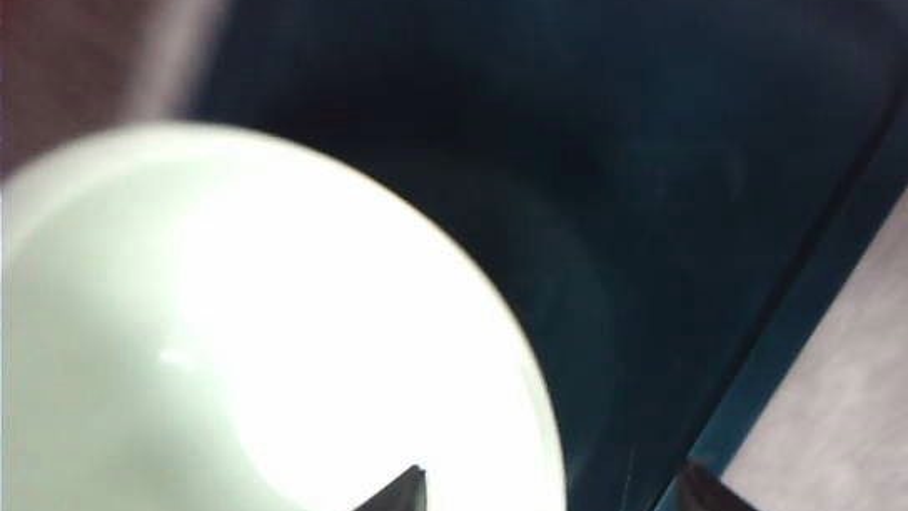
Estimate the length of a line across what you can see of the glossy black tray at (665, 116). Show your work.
Physical size ~ 15.7 cm
Edge pixels: (225, 32), (777, 383)
Apparent size = sqrt((777 - 225)**2 + (383 - 32)**2) = 654 px
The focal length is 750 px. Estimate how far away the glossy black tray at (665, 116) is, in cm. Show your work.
Distance = focal length * physical size / apparent size = 750 * 15.7 / 654 = 18.0 cm
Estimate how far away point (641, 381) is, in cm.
18.5
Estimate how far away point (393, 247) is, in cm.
13.0
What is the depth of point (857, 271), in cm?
17.6
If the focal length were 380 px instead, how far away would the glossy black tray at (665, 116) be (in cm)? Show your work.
Distance = focal length * physical size / apparent size = 380 * 15.7 / 654 = 9.1 cm
